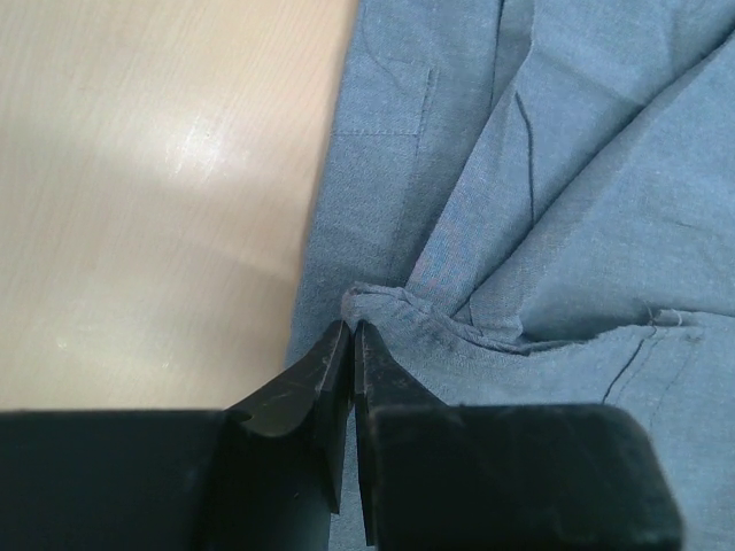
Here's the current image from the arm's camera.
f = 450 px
the grey shirt near (551, 172) z distance from camera (cm): 16.7
